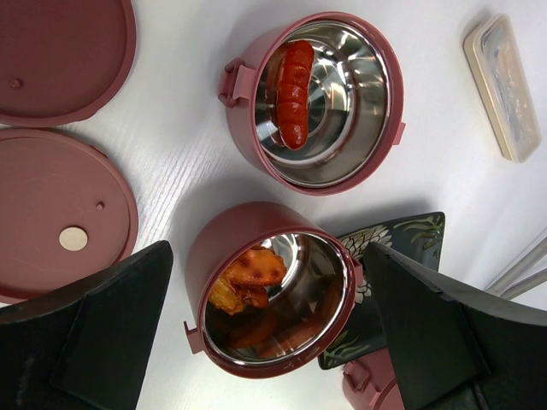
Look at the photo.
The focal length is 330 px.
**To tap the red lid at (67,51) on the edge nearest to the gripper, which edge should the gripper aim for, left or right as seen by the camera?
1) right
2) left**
1

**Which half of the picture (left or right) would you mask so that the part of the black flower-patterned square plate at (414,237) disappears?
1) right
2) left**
1

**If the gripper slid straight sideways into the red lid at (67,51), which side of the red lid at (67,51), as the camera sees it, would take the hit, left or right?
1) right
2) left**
1

